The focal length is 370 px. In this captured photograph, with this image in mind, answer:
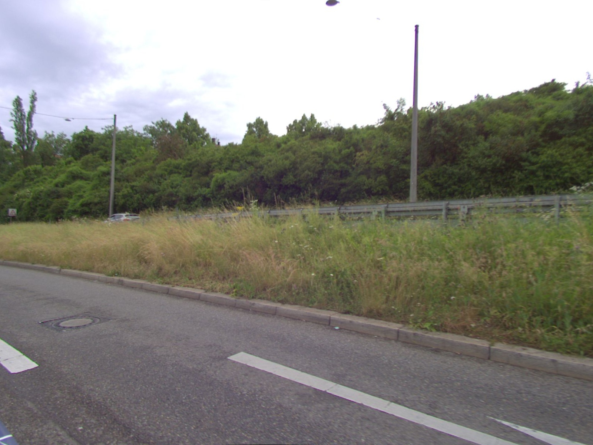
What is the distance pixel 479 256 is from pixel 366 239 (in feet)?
6.58

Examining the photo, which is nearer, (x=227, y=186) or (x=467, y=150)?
(x=467, y=150)

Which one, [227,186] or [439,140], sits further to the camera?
[227,186]

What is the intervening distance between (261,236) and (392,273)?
3.03 m

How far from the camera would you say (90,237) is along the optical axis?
11.5 metres

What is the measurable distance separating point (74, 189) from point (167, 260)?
140 feet

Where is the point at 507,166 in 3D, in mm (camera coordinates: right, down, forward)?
(11297, -2938, 20796)

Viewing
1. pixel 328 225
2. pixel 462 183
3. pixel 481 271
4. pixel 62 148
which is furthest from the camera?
pixel 62 148

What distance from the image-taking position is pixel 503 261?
548 cm

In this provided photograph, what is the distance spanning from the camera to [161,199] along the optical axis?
35145 mm

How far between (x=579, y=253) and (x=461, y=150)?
18759 millimetres

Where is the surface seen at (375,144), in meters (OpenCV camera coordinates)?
(5.38, -5.16, 25.73)

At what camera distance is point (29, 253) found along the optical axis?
40.4 feet

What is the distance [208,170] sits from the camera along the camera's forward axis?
36.5 metres

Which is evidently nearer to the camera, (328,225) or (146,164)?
(328,225)

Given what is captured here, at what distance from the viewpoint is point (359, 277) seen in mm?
6406

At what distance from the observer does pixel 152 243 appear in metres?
10.1

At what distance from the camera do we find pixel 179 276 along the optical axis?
27.6 feet

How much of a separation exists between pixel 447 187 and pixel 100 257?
62.6 ft

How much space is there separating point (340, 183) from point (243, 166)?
37.9 feet

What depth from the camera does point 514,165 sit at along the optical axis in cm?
2063

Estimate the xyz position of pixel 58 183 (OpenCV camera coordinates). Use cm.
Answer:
(-3161, -502, 4684)

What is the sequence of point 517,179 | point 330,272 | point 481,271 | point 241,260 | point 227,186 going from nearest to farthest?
point 481,271
point 330,272
point 241,260
point 517,179
point 227,186
